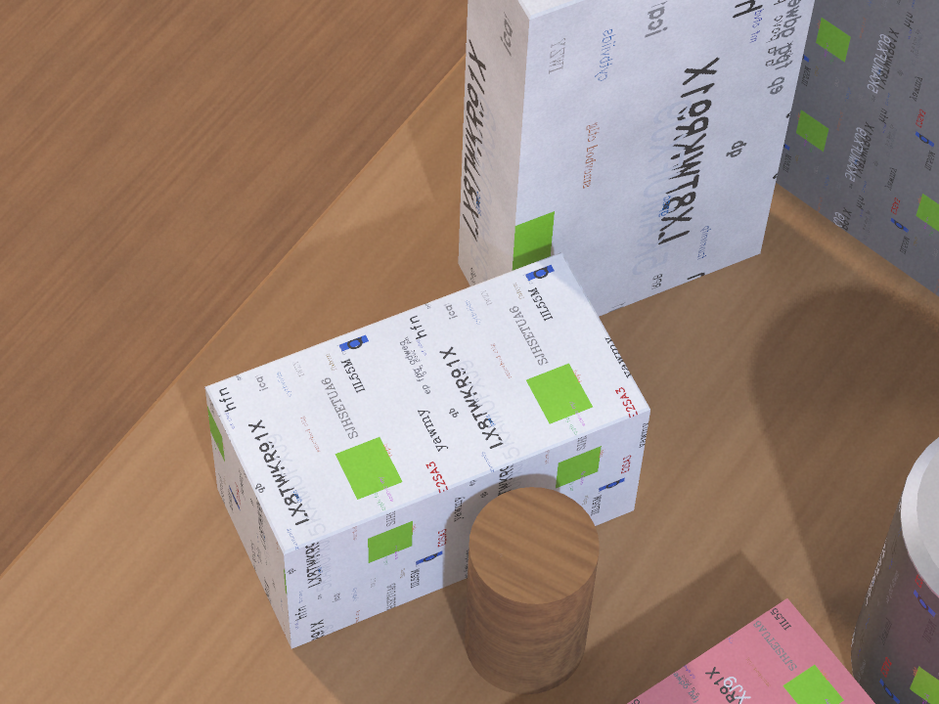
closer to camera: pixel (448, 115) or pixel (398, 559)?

pixel (398, 559)

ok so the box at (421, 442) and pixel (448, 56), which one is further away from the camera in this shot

pixel (448, 56)

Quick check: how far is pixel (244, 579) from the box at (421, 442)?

roughly 9.3 centimeters

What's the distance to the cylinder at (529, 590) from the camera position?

roughly 82.3 centimeters

